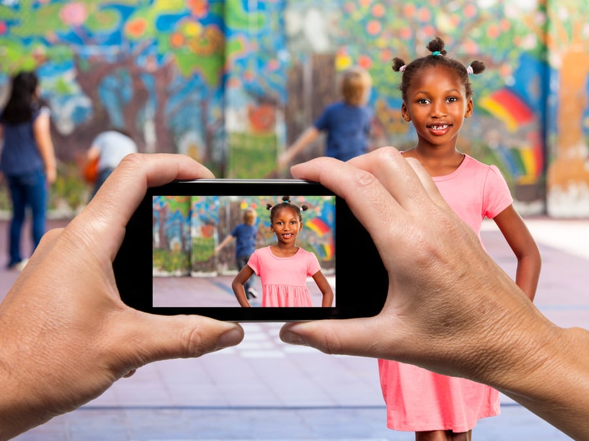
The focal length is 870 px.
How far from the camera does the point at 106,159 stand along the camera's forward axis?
737 cm

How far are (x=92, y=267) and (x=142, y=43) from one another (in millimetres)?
12035

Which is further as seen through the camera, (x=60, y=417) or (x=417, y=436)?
(x=60, y=417)

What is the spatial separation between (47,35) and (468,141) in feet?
21.4

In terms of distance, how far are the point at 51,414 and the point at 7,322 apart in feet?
0.60

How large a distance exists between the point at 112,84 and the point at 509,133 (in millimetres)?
6081

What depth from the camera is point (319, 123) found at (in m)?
7.37

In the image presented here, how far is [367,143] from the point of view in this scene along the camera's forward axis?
25.1ft

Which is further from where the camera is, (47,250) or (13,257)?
(13,257)

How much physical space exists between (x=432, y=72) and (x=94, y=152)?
5335mm

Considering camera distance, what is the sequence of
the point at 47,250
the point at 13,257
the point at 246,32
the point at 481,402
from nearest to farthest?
1. the point at 47,250
2. the point at 481,402
3. the point at 13,257
4. the point at 246,32

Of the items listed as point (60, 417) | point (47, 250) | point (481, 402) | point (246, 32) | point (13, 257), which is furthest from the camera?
point (246, 32)

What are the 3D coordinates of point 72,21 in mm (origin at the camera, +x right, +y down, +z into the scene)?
(-3329, -2988, 12977)

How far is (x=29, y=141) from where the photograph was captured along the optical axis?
27.5 feet

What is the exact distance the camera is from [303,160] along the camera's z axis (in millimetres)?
12679

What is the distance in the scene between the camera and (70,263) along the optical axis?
4.84 feet

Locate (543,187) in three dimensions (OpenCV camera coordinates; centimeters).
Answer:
(384, -51, 1331)

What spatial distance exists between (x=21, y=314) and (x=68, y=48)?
40.1 ft

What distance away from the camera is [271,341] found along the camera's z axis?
5.62 metres

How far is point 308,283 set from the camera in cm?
181

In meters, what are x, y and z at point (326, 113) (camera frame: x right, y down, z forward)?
(0.27, -0.92, 7.42)

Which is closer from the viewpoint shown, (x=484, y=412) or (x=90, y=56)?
(x=484, y=412)

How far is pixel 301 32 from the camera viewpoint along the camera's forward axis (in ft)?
42.6
